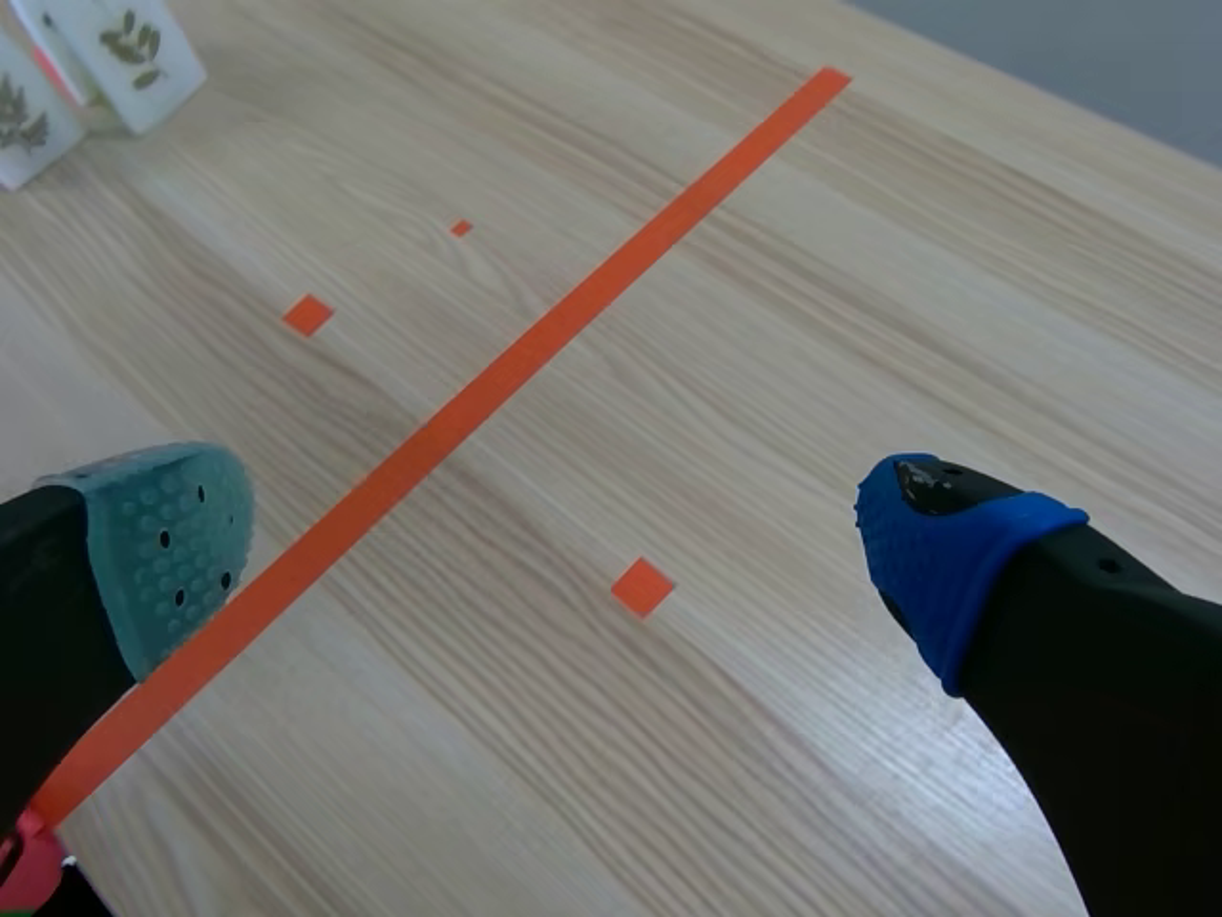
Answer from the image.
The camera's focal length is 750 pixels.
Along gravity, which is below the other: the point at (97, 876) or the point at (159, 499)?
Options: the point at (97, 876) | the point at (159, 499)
the point at (97, 876)
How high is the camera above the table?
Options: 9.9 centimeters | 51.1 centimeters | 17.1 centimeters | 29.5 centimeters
29.5 centimeters
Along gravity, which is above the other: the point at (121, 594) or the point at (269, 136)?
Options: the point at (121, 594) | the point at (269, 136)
the point at (121, 594)
